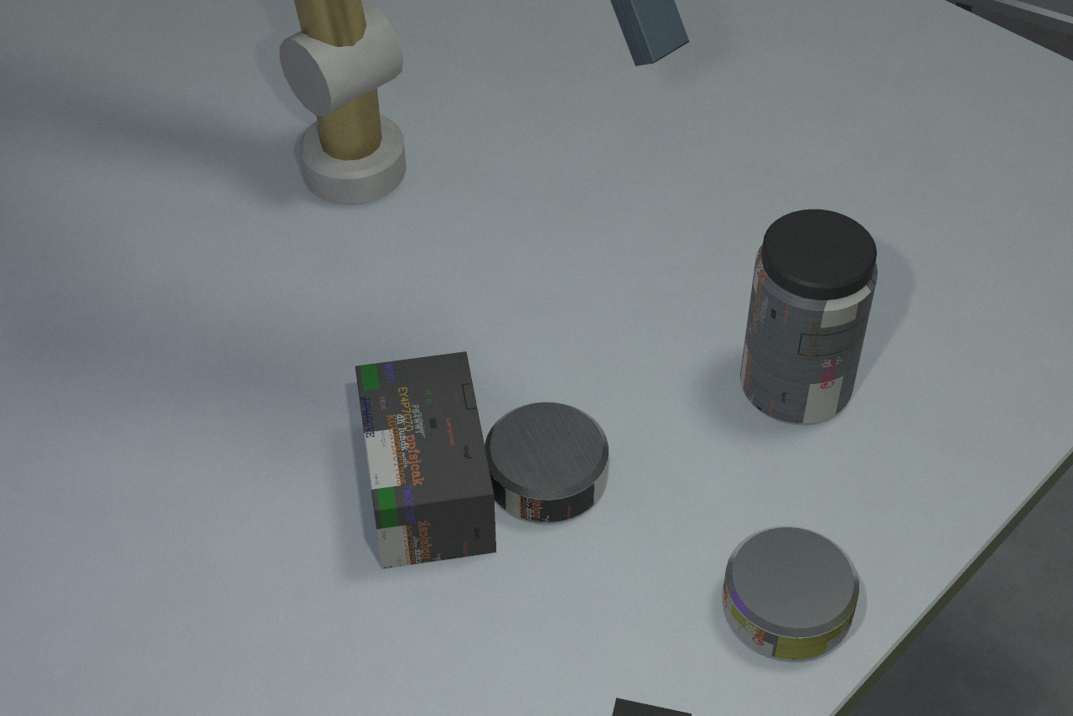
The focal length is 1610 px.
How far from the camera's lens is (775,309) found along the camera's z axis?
3.524ft

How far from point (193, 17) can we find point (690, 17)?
17.96 inches

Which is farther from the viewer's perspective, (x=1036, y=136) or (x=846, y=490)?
(x=1036, y=136)

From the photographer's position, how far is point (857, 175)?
1.328m

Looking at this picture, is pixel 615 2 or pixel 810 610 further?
pixel 810 610

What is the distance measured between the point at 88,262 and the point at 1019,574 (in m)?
1.364

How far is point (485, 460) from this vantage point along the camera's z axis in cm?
104.7

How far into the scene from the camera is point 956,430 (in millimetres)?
1147

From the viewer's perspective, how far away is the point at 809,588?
1.017 m

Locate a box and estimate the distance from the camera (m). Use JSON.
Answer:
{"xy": [426, 460], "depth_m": 1.047}

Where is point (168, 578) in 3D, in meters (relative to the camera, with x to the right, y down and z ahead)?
(-0.244, 0.146, 1.066)

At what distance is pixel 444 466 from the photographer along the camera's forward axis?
104.4cm

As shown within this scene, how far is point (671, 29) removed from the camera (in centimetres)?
93.5

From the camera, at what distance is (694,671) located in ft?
3.336

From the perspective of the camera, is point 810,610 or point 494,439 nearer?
point 810,610

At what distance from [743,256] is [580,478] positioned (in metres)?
0.282

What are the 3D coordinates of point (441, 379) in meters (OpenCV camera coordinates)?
(-0.065, 0.015, 1.094)

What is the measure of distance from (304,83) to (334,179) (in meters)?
0.086
